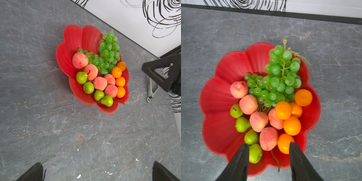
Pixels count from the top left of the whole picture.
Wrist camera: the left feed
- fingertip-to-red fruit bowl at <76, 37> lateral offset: left 6.0 cm
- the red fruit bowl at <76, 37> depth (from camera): 33.5 cm
